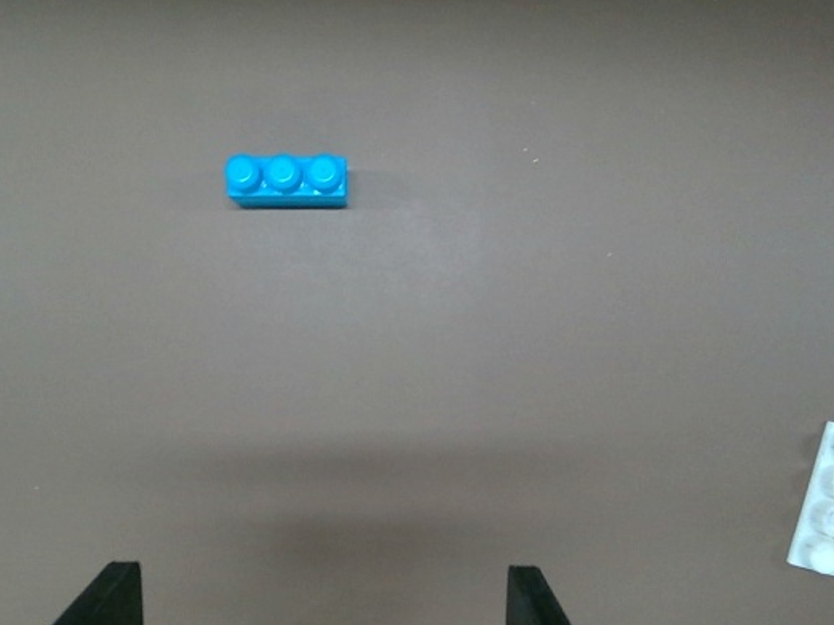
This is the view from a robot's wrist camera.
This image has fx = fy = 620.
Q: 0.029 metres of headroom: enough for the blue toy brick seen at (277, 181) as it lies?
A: no
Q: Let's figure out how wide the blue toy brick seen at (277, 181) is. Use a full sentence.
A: For the blue toy brick seen at (277, 181), the width is 0.043 metres.
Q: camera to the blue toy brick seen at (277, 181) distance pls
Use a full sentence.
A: The depth of the blue toy brick seen at (277, 181) is 0.482 metres.
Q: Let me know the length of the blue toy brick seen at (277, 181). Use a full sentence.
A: The object referred to as the blue toy brick seen at (277, 181) is roughly 0.093 metres long.
